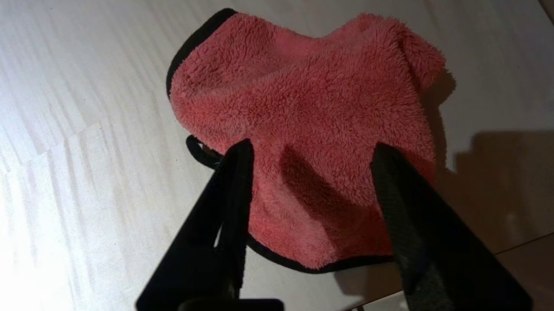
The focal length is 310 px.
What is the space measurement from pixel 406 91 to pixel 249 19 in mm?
116

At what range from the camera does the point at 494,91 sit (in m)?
0.193

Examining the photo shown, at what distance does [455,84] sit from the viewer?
20.0 cm

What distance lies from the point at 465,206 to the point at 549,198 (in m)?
0.047

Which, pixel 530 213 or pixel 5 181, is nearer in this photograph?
pixel 530 213

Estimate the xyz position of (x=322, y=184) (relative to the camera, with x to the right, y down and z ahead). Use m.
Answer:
(0.025, 0.016, 0.172)

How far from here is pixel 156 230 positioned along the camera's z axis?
248 mm

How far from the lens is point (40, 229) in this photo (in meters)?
0.280

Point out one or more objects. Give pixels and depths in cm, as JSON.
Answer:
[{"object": "cloth", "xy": [307, 105], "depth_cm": 16.7}]

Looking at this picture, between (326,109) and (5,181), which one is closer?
(326,109)

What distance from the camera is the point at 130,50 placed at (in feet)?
0.889

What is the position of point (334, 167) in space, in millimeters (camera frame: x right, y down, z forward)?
(31, 6, 167)

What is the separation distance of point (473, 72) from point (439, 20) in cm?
4.1

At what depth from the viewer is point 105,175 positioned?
10.47 inches

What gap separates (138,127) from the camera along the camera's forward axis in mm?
262

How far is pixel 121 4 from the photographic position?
0.916ft

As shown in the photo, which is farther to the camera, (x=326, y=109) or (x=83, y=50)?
(x=83, y=50)

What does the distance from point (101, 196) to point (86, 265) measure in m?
0.060
